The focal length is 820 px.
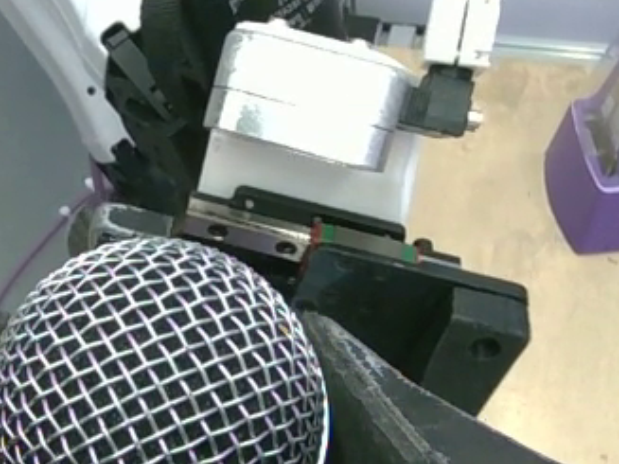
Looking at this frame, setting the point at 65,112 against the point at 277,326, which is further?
the point at 65,112

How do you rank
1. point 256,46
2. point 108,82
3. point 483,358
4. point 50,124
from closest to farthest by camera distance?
point 256,46 → point 483,358 → point 108,82 → point 50,124

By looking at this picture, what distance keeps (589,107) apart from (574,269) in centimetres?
11.0

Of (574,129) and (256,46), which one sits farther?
(574,129)

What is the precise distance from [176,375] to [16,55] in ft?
2.412

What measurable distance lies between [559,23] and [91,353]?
2.315 feet

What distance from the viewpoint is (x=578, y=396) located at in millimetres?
550

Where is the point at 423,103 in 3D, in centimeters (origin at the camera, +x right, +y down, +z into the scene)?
(2.5, -3.0, 19.9)

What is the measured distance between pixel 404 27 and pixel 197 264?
2.193 feet

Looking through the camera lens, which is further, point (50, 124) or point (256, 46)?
point (50, 124)

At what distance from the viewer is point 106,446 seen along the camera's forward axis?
0.327 ft

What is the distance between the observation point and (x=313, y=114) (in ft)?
0.622

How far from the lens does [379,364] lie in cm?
12.5

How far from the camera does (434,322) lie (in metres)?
0.235

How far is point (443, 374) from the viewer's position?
0.769 ft

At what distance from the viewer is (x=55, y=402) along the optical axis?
9.6 centimetres

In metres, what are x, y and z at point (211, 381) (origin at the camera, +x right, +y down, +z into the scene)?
(-0.013, 0.019, 0.105)

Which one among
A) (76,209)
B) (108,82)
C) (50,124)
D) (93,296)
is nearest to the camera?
(93,296)

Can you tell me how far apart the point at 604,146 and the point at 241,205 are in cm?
38.7

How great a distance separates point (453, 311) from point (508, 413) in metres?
0.346

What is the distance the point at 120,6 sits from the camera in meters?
0.353

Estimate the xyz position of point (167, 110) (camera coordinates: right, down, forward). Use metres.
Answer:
(-0.058, -0.049, 0.329)

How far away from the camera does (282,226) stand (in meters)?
0.239
